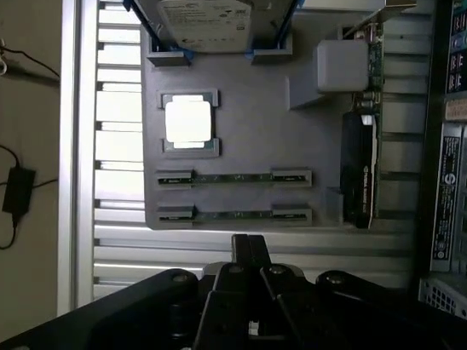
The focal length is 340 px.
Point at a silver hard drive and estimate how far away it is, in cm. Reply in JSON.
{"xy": [205, 18], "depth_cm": 22.8}
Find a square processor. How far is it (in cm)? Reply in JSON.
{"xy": [188, 122], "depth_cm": 31.1}
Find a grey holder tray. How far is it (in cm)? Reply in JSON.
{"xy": [231, 107], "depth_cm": 32.2}
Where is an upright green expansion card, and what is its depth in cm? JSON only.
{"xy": [362, 154], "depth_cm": 25.4}
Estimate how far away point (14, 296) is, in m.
1.219
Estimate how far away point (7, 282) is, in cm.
121.6
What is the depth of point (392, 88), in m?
0.330
